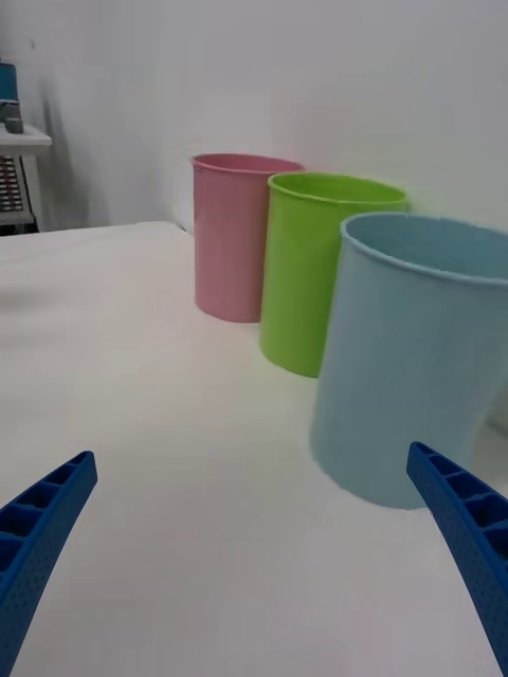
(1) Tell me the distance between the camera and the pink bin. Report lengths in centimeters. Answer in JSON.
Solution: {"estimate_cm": 57.2}
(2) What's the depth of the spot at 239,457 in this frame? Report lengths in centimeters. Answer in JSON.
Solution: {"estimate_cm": 40.7}
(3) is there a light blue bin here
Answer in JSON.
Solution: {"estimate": true}
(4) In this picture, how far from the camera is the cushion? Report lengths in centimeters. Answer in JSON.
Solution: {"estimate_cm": null}
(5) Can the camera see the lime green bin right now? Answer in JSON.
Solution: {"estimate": true}
